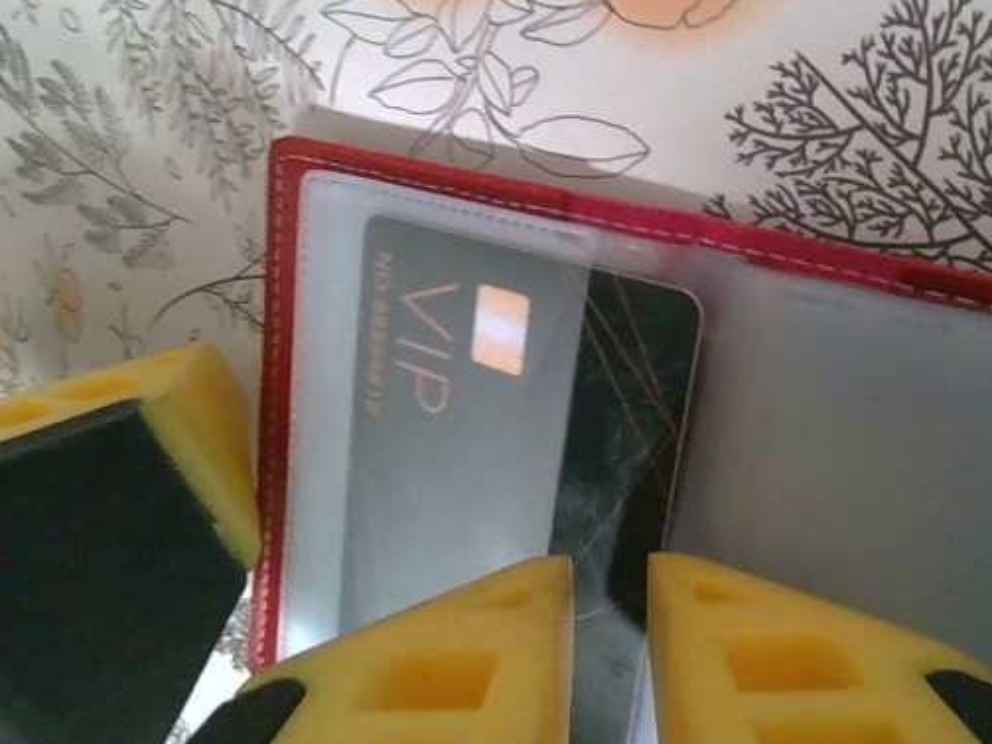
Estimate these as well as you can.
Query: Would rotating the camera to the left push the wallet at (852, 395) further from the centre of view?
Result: yes
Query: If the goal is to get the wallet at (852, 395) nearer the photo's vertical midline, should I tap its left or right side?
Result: right
